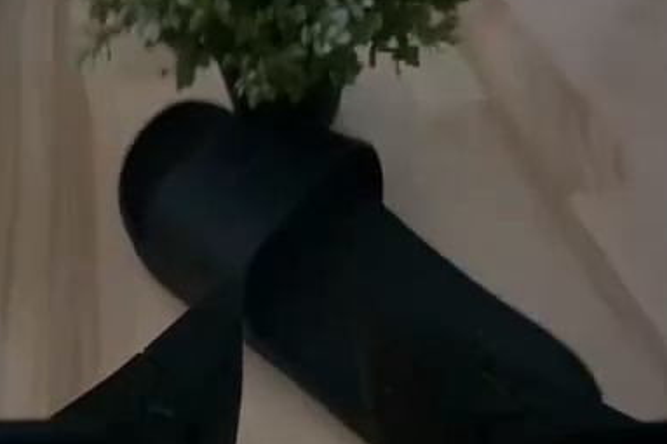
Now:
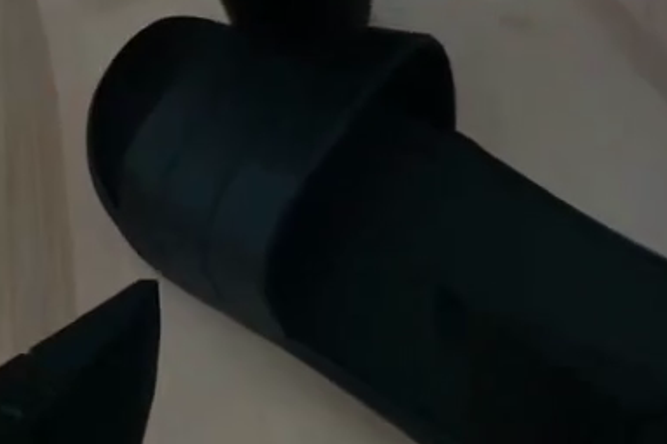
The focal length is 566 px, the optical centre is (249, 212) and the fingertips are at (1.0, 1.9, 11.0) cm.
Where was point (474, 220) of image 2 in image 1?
[387, 270]
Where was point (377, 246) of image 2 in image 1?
[321, 281]
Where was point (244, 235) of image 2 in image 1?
[232, 262]
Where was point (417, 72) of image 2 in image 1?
[355, 164]
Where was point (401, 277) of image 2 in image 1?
[336, 304]
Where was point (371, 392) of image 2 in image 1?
[310, 381]
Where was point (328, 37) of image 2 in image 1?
[301, 139]
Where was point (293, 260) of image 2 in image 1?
[263, 283]
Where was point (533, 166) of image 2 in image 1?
[439, 237]
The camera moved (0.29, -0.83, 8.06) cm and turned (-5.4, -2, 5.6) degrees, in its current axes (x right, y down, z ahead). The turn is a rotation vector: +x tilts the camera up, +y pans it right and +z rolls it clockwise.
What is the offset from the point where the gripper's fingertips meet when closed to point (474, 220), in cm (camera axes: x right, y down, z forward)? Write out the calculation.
Same point in image 1: (387, 270)
Lens distortion: small
Corrected for the turn = (387, 270) rotated by (5.4, 2, -5.6) degrees = (410, 202)
Shift in x = 410 - 474 = -64 px
Pixels from centre = 410 - 249 = 161 px
Depth = (focal length * move right - pixels from centre * move ahead) / shift = (566 * 0.29 - 161 * 8.06) / (-64) = (164.14 - 1297.66) / (-64) = -1133.52 / (-64) = 17.7 cm
Right of the camera = (x - centre x) * depth / focal length = (474 - 249) * 17.7 / 566 = 7.0 cm
Down from the camera = (y - centre y) * depth / focal length = (220 - 212) * 17.7 / 566 = 0.3 cm
From the fingertips = (right, down, depth) - fingertips = (7.0, 0.3, 17.7) - (1.0, 1.9, 11.0) = (6.0, -1.6, 6.7) cm
Is that point where the fingertips would close? no
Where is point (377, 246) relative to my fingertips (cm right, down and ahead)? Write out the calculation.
Same point in image 1: (321, 281)
Lens distortion: small
Corrected for the turn = (321, 281) rotated by (5.4, 2, -5.6) degrees = (344, 219)
Shift in x = 344 - 377 = -33 px
Pixels from centre = 344 - 249 = 95 px
Depth = (focal length * move right - pixels from centre * move ahead) / shift = (566 * 0.29 - 95 * 8.06) / (-33) = (164.14 - 765.7) / (-33) = -601.56 / (-33) = 18.2 cm
Right of the camera = (x - centre x) * depth / focal length = (377 - 249) * 18.2 / 566 = 4.1 cm
Down from the camera = (y - centre y) * depth / focal length = (246 - 212) * 18.2 / 566 = 1.1 cm
From the fingertips = (right, down, depth) - fingertips = (4.1, 1.1, 18.2) - (1.0, 1.9, 11.0) = (3.1, -0.8, 7.2) cm
Is that point where the fingertips would close? no
